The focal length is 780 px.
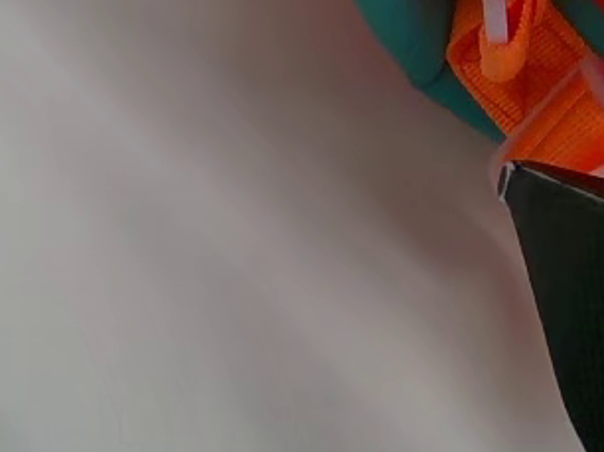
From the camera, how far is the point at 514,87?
0.474 ft

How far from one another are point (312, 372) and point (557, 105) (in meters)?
0.07

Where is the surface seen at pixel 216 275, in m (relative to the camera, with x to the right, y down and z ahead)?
(-0.019, 0.010, 0.169)

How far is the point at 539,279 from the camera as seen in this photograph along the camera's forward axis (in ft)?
0.33

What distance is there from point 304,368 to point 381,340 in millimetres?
17

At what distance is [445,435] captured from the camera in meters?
0.17

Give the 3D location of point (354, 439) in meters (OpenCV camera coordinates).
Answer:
(0.010, 0.042, 0.164)

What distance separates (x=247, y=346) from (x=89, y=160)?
54mm

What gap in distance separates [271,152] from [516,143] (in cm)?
5.8

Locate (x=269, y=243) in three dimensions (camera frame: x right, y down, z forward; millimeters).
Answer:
(-7, 4, 172)

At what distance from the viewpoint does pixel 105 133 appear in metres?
0.17

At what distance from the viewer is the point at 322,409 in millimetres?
165

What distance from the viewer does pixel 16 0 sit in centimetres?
18.2

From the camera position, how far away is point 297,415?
0.16 m

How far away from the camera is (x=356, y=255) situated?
0.572 feet

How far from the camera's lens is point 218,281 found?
0.17m

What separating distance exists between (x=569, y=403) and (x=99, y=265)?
0.10m

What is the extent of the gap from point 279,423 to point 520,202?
79 mm
